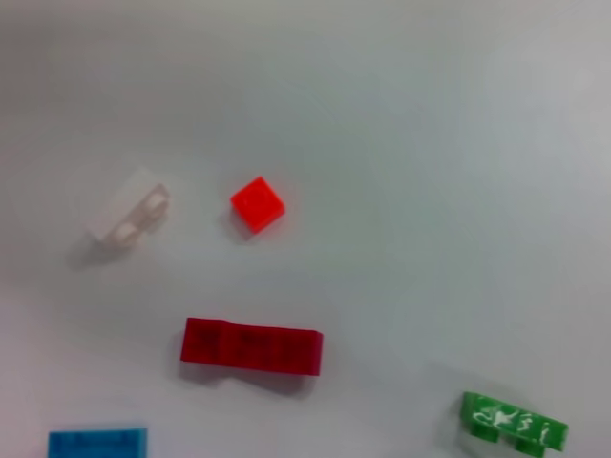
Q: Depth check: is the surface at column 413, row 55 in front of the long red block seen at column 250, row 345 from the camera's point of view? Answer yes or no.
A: no
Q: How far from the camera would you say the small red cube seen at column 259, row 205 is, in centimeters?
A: 22.2
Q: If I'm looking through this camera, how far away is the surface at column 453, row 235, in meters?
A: 0.224
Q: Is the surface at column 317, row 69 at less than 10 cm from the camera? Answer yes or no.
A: no
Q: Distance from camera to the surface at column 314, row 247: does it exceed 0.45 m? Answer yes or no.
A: no
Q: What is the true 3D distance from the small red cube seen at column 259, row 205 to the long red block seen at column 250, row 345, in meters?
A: 0.053
